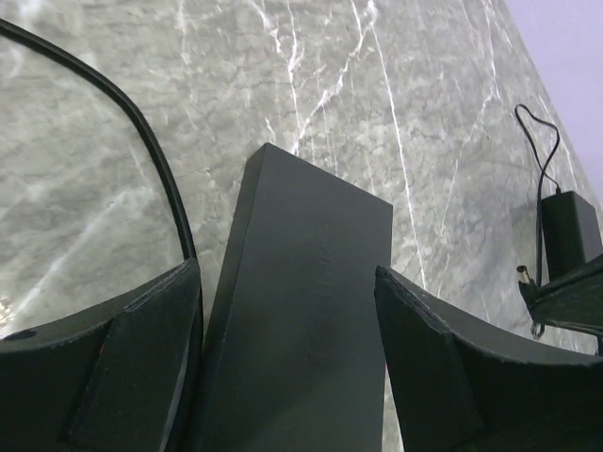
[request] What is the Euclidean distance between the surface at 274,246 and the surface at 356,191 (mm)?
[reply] 73 millimeters.
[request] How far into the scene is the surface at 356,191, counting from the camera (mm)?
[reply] 233 millimeters.
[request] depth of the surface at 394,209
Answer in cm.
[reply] 28.7 centimeters.
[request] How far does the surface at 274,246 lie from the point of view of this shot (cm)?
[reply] 18.8 centimeters.
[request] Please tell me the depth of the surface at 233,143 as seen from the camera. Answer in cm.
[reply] 22.1 centimeters.
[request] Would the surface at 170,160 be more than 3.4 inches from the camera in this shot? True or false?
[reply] True.
